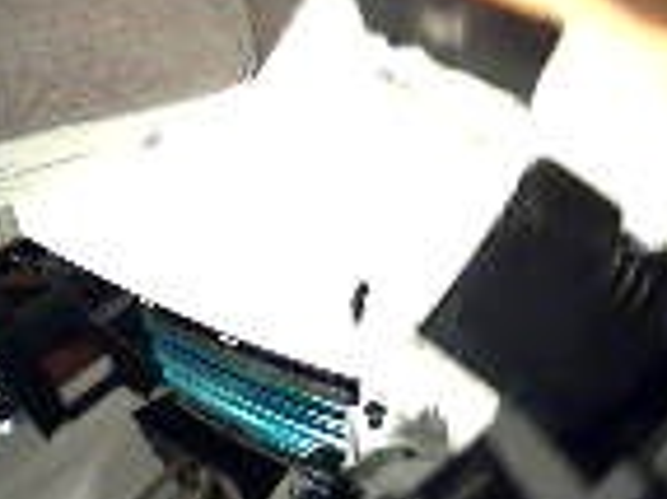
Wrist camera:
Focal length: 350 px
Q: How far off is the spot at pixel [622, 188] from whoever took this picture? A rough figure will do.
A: 0.08 meters.
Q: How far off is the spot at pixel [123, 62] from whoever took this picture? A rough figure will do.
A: 0.07 meters.
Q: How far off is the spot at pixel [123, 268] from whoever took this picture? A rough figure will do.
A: 0.21 meters.
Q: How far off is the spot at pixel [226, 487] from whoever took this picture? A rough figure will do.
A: 1.14 meters.
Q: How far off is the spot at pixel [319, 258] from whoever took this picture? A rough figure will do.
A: 0.14 meters.
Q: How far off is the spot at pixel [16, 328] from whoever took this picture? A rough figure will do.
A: 0.55 meters.
